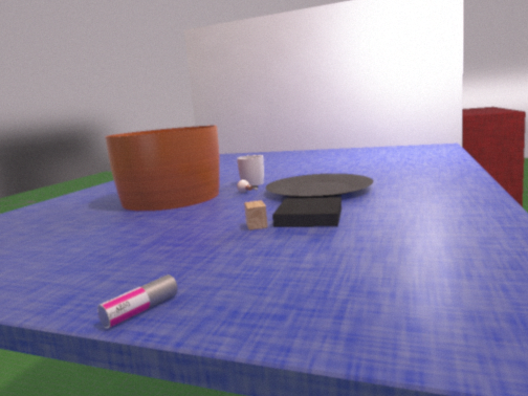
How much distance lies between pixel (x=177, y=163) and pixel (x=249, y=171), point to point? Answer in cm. ~20 cm
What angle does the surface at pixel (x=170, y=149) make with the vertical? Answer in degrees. ~1°
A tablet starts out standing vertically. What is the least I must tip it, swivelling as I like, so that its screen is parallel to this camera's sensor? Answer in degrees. ~13°
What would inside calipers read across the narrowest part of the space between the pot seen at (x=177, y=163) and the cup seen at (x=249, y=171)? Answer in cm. ~5 cm
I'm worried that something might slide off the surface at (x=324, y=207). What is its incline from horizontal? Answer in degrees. ~0°
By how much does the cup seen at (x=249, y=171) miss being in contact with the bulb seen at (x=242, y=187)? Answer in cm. ~5 cm
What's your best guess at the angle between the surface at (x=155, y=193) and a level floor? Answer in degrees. ~83°
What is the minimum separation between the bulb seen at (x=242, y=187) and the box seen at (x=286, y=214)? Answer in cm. ~16 cm
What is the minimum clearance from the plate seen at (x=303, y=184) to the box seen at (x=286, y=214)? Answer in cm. ~4 cm
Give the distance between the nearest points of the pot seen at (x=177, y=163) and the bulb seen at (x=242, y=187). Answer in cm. ~4 cm
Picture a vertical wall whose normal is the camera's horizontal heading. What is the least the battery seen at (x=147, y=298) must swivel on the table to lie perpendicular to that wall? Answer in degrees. ~42°
